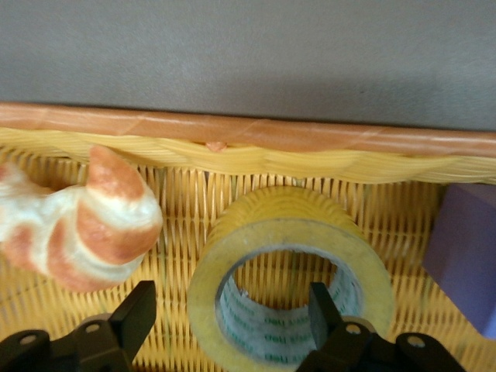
### Which way is the tape at pixel (291, 271) from the gripper, left or right?
Right

### What distance along the pointing axis separates the jaws from the tape at pixel (291, 271)? Roughly is fine. Spell it out.
Fifty millimetres

